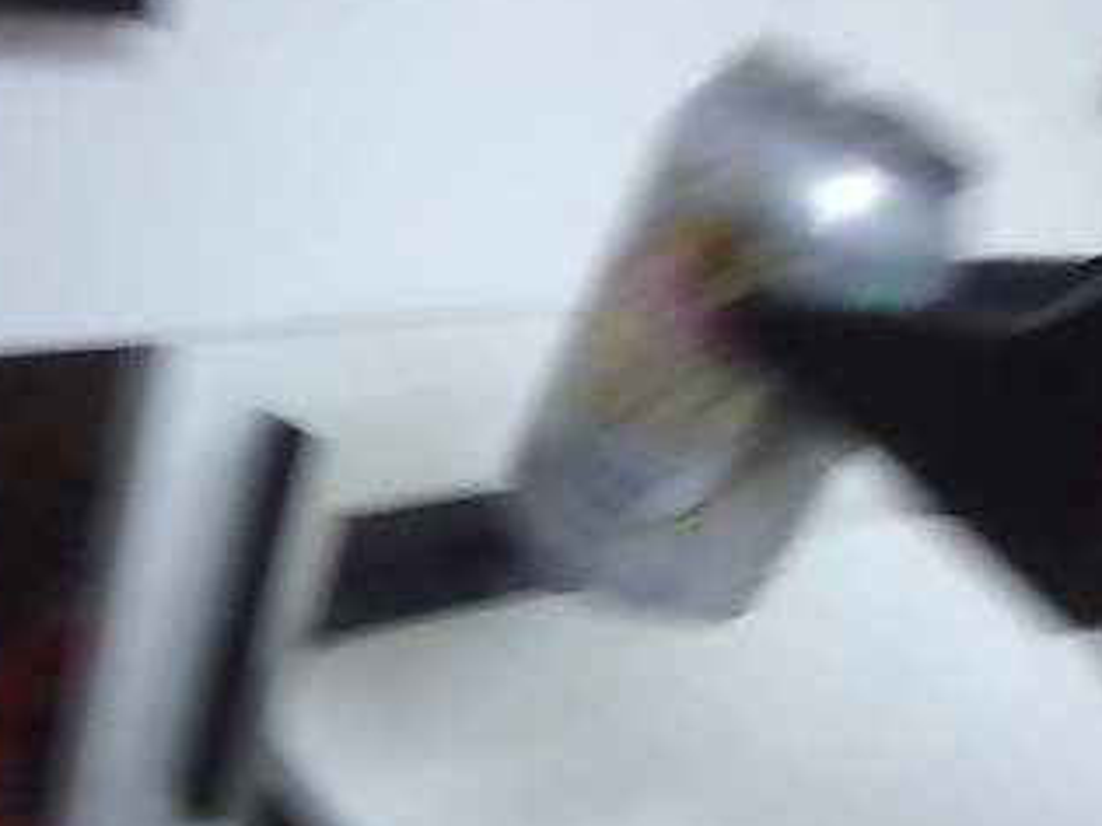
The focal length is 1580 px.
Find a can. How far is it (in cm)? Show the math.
Pixel: (669, 460)
Endpoints: (624, 599), (855, 101)
Size in the image = √((855 - 624)² + (599 - 101)²) = 549 px
Actual size ≈ 11.5 cm
Depth = focal length × actual size / size in the image = 1580 × 11.5 / 549 = 33.1 cm
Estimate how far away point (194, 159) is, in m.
0.416
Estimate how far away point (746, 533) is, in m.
0.336
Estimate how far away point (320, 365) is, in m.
0.483
